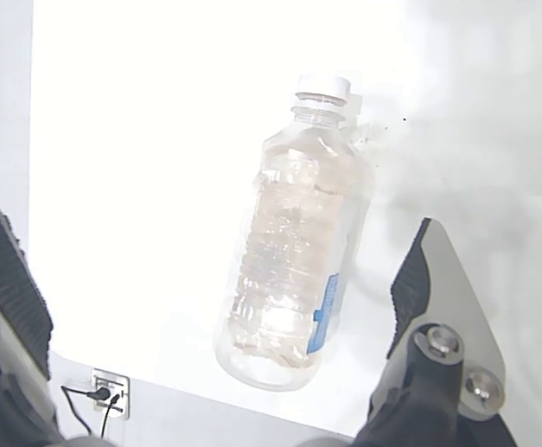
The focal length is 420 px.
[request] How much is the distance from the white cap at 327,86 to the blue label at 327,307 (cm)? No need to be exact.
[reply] 14 cm.
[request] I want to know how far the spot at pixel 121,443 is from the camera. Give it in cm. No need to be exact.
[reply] 106 cm.
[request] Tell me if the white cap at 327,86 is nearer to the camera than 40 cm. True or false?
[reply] True.
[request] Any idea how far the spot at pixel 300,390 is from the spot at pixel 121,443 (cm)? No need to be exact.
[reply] 99 cm.
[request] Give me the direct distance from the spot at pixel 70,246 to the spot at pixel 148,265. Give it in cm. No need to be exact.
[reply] 8 cm.
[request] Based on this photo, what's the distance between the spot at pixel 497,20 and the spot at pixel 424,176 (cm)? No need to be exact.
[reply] 10 cm.
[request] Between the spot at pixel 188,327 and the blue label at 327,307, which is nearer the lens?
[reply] The blue label at 327,307.
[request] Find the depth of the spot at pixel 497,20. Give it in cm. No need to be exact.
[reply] 25 cm.
